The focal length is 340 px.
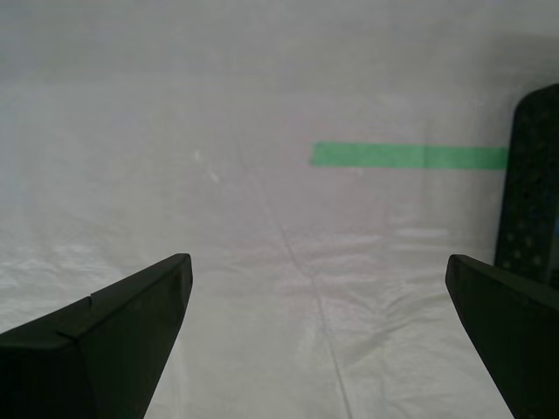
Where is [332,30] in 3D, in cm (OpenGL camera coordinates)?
(3.5, 14.0, -26.3)

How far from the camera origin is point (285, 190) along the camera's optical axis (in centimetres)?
27.3

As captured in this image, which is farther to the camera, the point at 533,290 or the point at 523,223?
the point at 523,223

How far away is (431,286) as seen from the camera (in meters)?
0.297

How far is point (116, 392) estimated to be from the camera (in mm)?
69

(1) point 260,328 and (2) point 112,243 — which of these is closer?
(2) point 112,243

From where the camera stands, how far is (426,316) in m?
0.299

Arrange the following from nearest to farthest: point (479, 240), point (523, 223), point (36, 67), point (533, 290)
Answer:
point (533, 290), point (36, 67), point (523, 223), point (479, 240)

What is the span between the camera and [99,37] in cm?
24.5

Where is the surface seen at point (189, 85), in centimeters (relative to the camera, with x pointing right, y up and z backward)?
(-7.3, 9.5, -25.5)

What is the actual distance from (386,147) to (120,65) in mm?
212

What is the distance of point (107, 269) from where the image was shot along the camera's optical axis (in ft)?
0.860

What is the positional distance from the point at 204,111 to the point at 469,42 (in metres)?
0.220

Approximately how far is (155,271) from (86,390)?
33 mm

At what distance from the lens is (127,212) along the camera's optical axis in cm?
26.0

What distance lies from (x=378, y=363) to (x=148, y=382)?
0.856 feet

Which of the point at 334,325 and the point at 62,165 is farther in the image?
the point at 334,325

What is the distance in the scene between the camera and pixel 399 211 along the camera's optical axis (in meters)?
0.286

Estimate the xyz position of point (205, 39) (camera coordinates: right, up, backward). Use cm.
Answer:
(-6.0, 12.8, -25.3)

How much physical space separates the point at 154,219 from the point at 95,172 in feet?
0.179

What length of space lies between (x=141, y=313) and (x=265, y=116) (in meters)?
0.212

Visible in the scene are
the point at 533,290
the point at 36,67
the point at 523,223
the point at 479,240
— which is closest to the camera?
the point at 533,290

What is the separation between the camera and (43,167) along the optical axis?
0.249m
